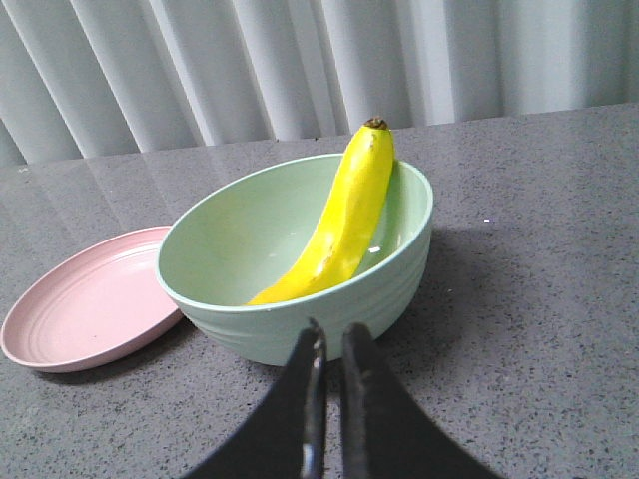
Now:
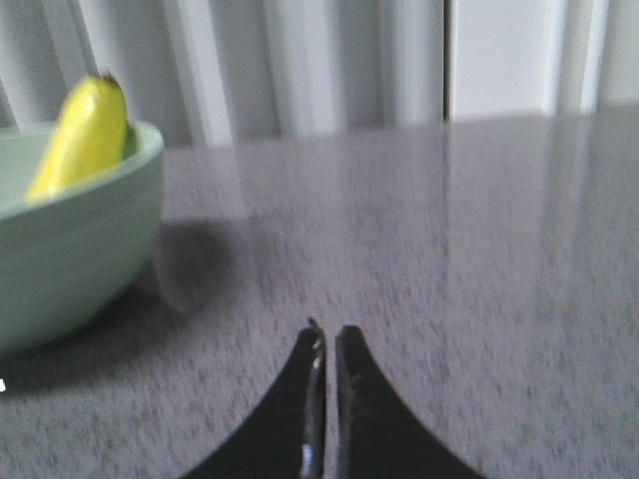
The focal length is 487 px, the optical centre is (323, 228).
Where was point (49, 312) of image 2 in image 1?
hidden
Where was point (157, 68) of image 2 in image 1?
[387, 53]
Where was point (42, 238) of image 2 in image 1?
[361, 300]
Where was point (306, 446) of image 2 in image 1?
on the gripper
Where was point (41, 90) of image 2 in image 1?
[287, 80]
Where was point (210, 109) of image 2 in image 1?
[435, 90]
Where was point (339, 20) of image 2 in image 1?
out of view
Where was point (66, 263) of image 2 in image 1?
[372, 313]
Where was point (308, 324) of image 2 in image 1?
on the gripper
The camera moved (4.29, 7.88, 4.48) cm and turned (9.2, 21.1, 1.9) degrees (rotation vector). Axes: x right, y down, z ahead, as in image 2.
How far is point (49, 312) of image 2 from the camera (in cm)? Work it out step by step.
In image 1: hidden, so can't triangulate
Depth by eye: about 22.7 cm
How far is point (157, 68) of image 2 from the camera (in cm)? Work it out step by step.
In image 1: (387, 53)
Lens distortion: small
Without the rotation = (387, 53) rotated by (-9.2, -21.1, -1.9) degrees = (201, 136)
Disparity in y = 136 - 68 = 68 px
Pixels from centre = 136 - 228 = -92 px
Depth = (focal length * move down - pixels from centre * move ahead) / disparity = (487 * 7.88 - (-92) * 4.48) / 68 = (3837.56 - (-412.16)) / 68 = 4249.72 / 68 = 62.5 cm
